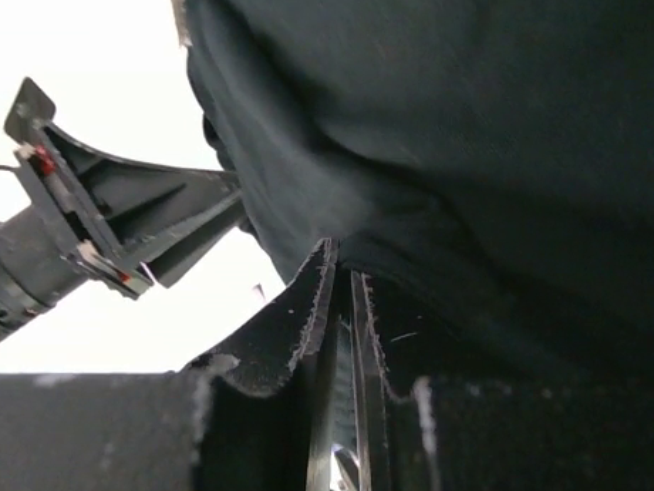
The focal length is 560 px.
Q1. Find which of point column 287, row 56 and point column 499, row 188 lies farther from the camera.
A1. point column 287, row 56

Q2. How far into the scene is point column 159, row 217, counting from the camera (metres)? Leave out the unit.
A2. 0.322

Q3. Depth reading at point column 582, row 69 (metres)? Leave out the unit.
A3. 0.097

